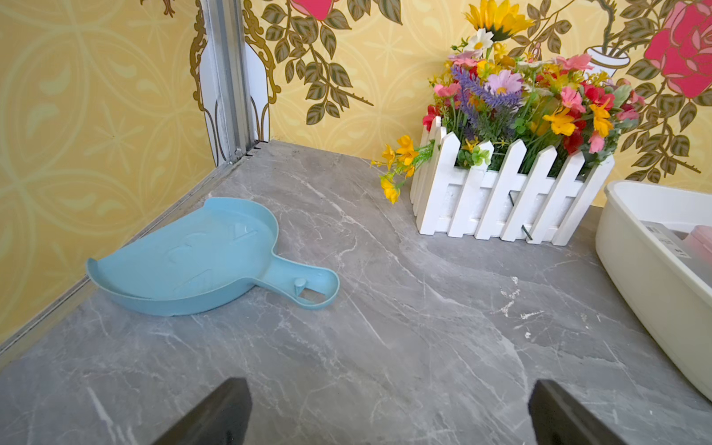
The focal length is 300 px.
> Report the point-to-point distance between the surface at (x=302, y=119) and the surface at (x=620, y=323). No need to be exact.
roughly 506mm
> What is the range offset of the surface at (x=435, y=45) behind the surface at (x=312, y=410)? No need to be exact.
231mm behind.
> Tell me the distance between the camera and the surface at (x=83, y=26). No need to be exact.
287mm.
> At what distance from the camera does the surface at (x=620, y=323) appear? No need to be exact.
Somewhere near 272mm.
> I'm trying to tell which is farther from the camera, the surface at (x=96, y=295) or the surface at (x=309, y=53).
That's the surface at (x=309, y=53).
